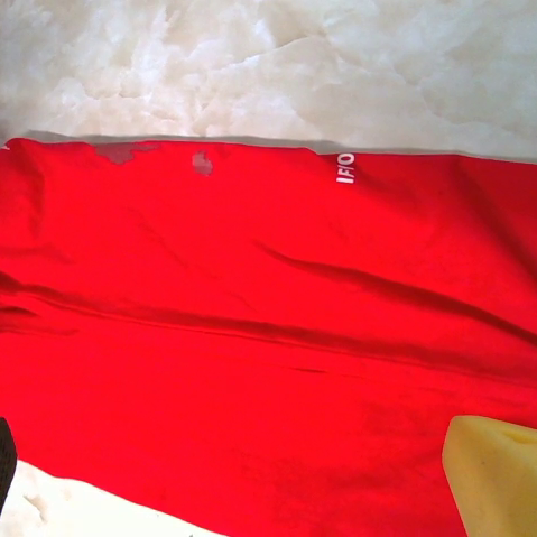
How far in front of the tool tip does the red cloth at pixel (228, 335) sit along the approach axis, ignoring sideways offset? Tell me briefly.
15.4 centimetres in the pointing direction.
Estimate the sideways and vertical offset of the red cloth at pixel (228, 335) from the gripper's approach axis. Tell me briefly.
Move 0.1 centimetres right and 7.7 centimetres down.
